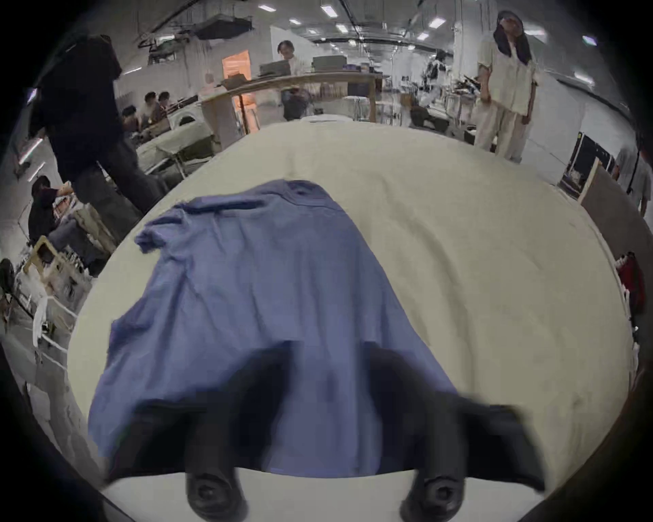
In the real scene, pixel (347,102) and pixel (352,255) are separated by 112 inches, point to point.
The z-distance from the camera to pixel (260,173) is 15 inches.
Pixel (236,102) sits 67 inches from the camera.
From where the picture was taken, pixel (352,255) is about 8 inches away.
In the comparison between pixel (362,305) and pixel (345,220), the closer to the camera is pixel (362,305).
The range offset of pixel (347,102) beyond pixel (200,346) is 74 inches.
In the real scene, pixel (345,220) and pixel (260,173) are separated by 10 inches, point to point.
Taking depth into account, pixel (236,102) and pixel (362,305) are 110 inches apart.
